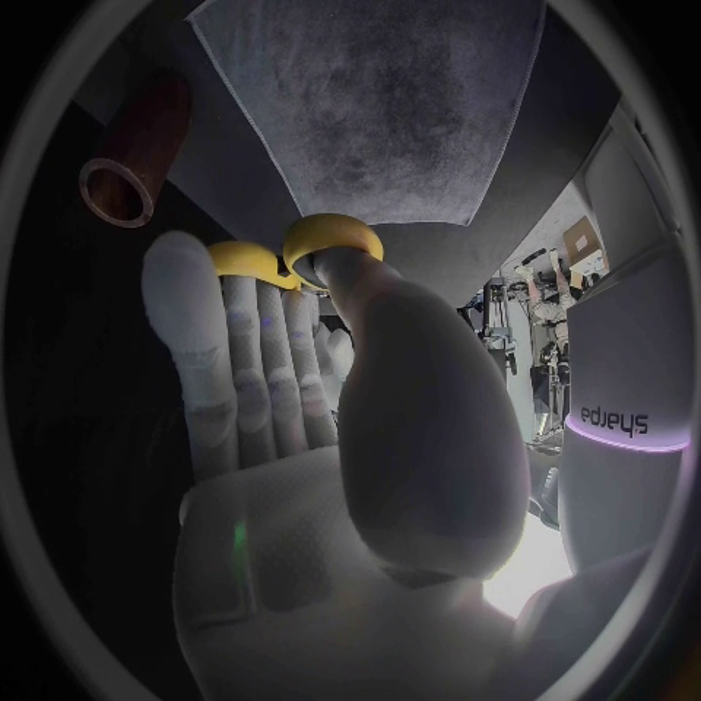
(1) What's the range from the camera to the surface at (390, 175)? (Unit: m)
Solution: 0.224 m
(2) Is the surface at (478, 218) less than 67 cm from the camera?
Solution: yes
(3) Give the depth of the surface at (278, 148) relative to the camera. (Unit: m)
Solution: 0.182 m
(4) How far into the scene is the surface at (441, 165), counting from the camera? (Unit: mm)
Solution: 197 mm
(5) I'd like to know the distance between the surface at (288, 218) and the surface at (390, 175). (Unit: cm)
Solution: 17.8 cm
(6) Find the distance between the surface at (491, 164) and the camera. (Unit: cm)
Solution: 17.2 cm
